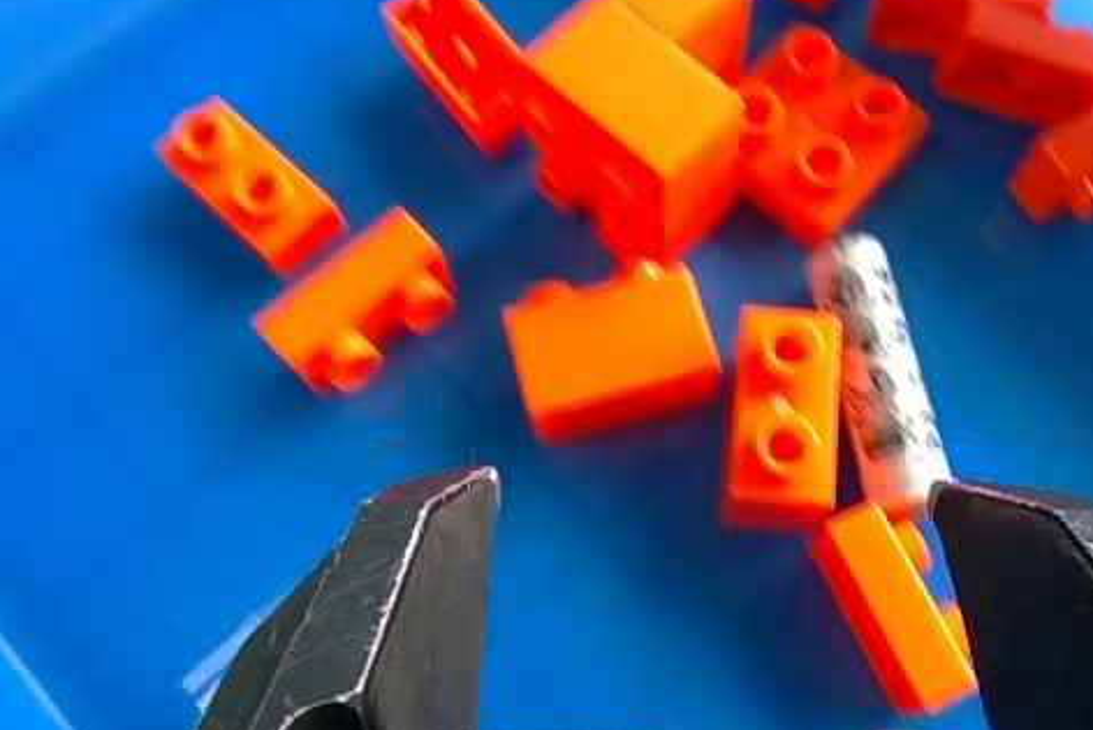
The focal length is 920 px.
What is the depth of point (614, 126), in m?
0.137
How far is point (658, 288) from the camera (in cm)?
14.6
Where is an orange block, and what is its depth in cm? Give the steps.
Position in the image: (779, 411)
Edges: (730, 415), (836, 419)
Apparent size = √((836 − 730)² + (419 − 415)²) = 106 px
Physical size ≈ 1.6 cm
Distance from the camera = focal length × physical size ÷ apparent size = 920 × 1.6 ÷ 106 = 13.9 cm
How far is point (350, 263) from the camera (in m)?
0.147
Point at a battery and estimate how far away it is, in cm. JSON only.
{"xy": [883, 367], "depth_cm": 14.6}
